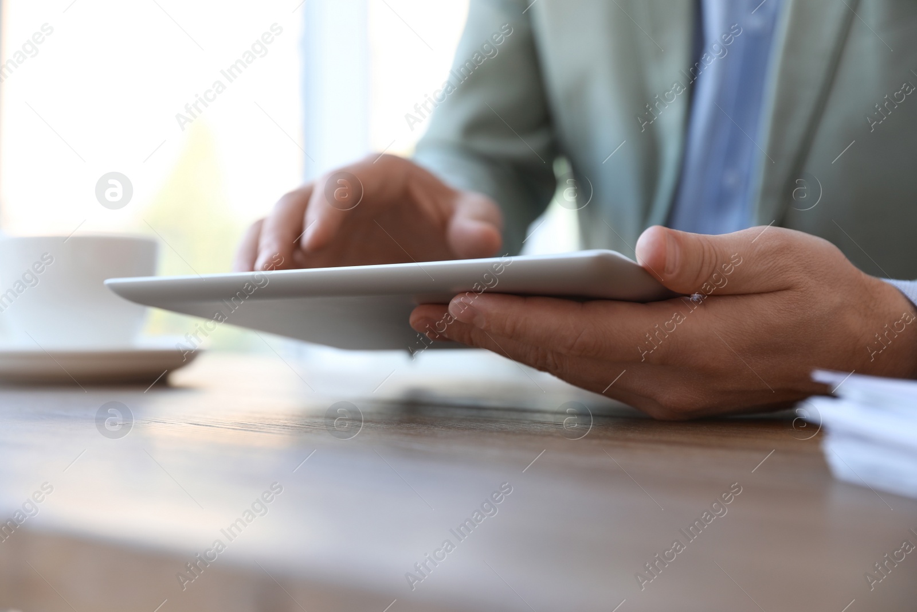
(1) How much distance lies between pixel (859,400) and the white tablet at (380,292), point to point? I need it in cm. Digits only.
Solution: 17.3
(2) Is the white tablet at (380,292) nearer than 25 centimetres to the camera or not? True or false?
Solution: False
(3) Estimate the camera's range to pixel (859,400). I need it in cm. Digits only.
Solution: 25.9
